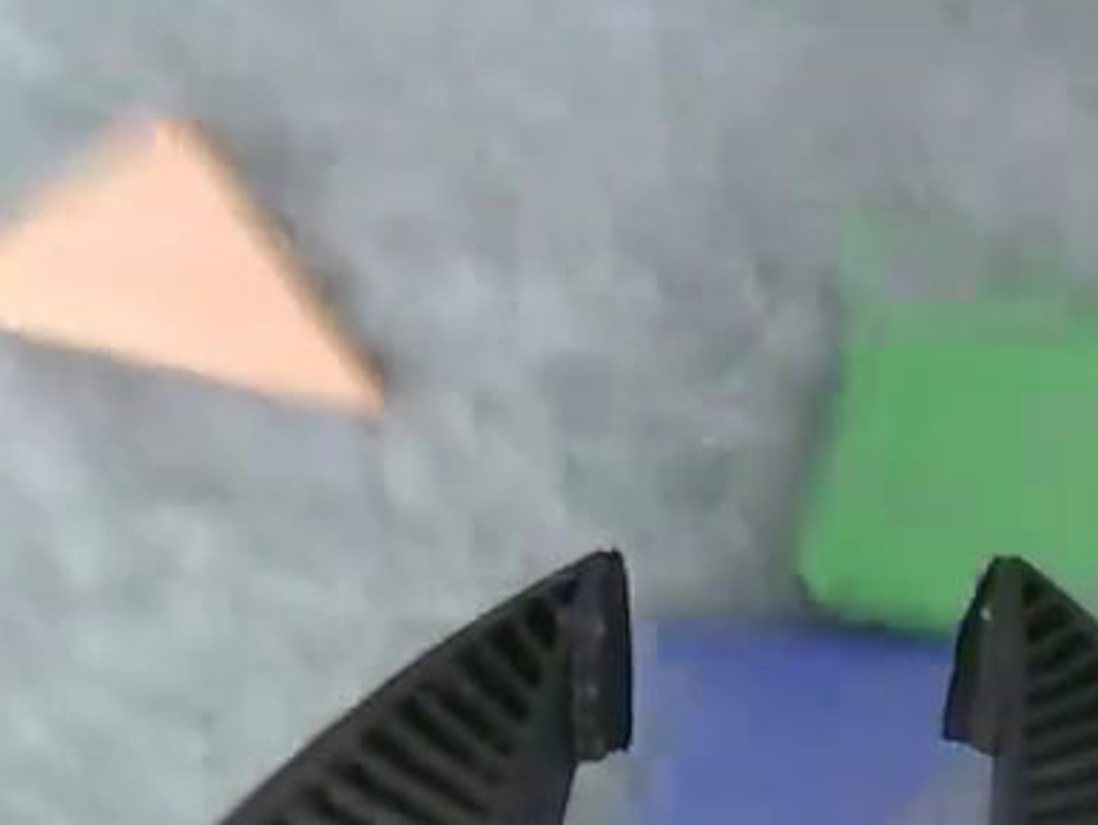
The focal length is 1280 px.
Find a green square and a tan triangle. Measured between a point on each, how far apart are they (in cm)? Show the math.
Green square: pixel (1002, 459), depth ≈ 14.1 cm
Tan triangle: pixel (149, 263), depth ≈ 13.2 cm
Offset across the image ≈ 9.2 cm
Depth offset = 14.1 − 13.2 = 0.9 cm
Distance = √(offset across the image² + depth offset²) = √(9.2² + 0.9²) = 9.2 cm
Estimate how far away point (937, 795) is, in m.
0.16
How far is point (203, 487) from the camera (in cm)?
14.2
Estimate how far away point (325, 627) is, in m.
0.14
